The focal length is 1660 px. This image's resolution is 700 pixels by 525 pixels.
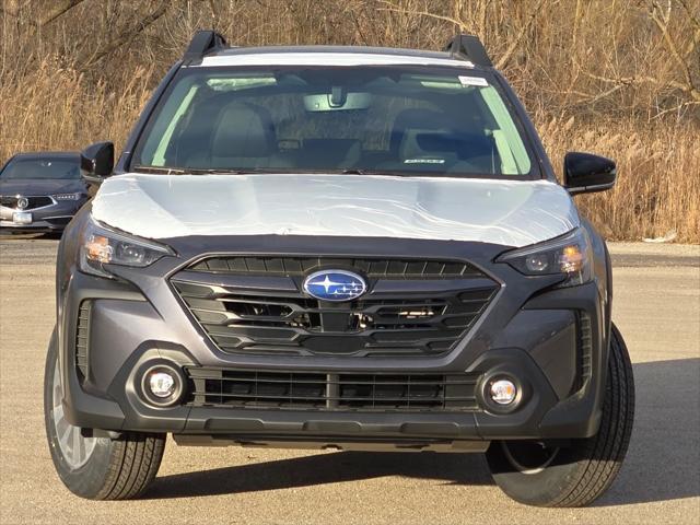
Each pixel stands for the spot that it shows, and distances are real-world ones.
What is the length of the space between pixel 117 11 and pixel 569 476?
40568 millimetres

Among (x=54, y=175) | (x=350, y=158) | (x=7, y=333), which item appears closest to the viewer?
(x=350, y=158)

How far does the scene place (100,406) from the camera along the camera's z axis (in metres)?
5.80

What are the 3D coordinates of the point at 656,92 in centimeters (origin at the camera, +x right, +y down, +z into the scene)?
(627, -348, 3397)

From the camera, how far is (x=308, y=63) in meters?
7.54

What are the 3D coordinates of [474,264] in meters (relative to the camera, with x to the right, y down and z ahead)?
(0.43, 0.01, 5.72)

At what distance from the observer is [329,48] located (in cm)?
790

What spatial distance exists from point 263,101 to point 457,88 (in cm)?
89

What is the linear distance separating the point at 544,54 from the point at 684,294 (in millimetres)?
20270

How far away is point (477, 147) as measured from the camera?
282 inches

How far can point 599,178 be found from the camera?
7180mm

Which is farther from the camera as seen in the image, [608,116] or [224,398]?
[608,116]

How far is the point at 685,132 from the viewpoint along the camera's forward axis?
27.2 meters

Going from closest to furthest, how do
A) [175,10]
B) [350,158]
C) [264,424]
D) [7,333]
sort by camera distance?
[264,424], [350,158], [7,333], [175,10]

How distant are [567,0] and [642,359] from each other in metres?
26.6

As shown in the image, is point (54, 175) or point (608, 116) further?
point (608, 116)

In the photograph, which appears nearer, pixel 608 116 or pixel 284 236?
pixel 284 236

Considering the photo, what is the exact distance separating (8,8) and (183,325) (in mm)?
35770

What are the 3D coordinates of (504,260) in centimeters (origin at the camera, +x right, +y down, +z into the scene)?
(54, -1, 577)

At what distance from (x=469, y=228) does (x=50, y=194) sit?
2012 cm

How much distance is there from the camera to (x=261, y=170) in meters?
6.81

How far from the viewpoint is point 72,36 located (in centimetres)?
4503

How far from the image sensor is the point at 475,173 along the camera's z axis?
6.91 m
